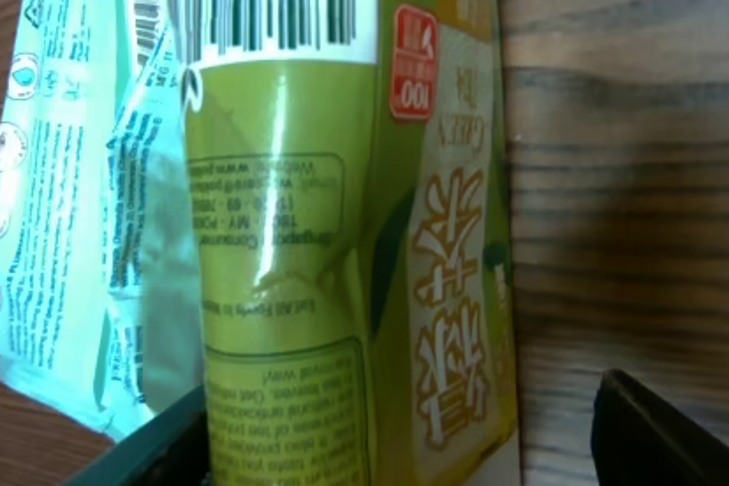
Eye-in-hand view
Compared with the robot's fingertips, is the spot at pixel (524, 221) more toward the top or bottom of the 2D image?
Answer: Top.
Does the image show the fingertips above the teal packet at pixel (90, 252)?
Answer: No.
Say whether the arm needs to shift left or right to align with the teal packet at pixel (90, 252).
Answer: Left.
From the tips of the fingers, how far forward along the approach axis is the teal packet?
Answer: About 0.046 meters.
